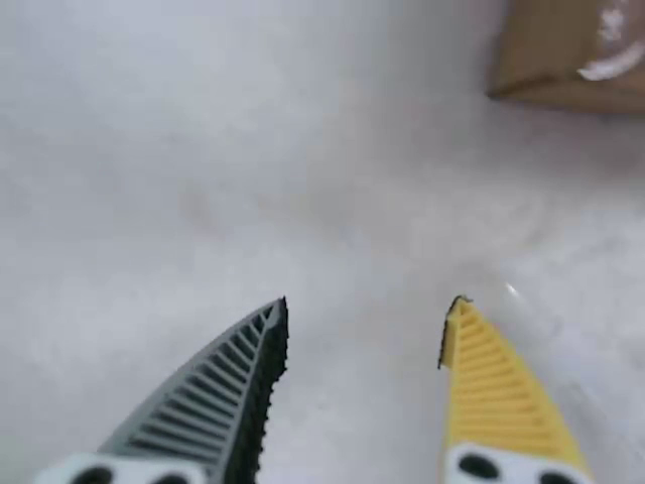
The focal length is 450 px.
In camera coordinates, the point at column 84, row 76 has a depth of 6.1 inches.
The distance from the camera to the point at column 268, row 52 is 6.1 inches.
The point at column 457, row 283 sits 6.7 inches from the camera.
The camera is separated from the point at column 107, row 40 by 6.0 inches.
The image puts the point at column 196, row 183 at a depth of 6.4 inches.
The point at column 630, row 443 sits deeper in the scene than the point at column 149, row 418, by 4.0 inches.
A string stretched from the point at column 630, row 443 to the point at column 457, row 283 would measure 4.0 inches.
